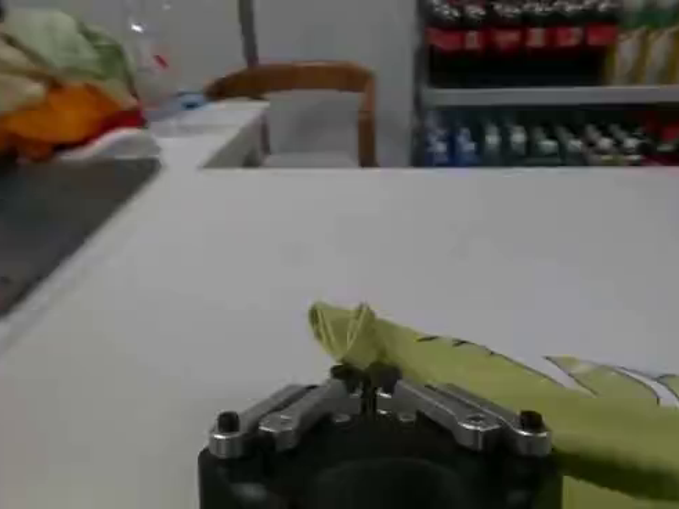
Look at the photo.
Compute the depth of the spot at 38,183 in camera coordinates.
60.4 centimeters.
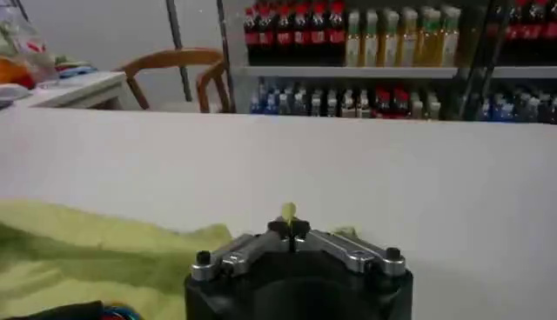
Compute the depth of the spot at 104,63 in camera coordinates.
213.0 centimeters.
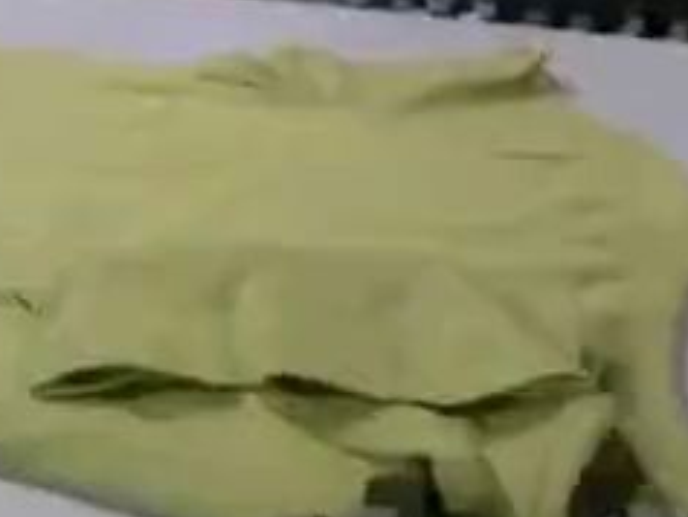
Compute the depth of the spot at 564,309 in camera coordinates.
29.2 centimeters.
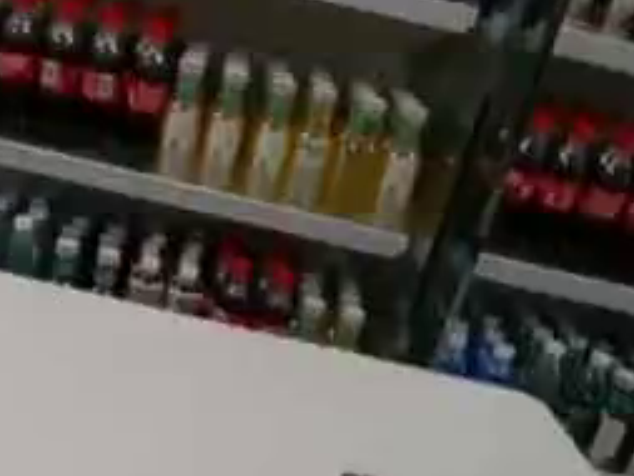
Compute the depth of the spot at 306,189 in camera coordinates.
139.0 centimeters.
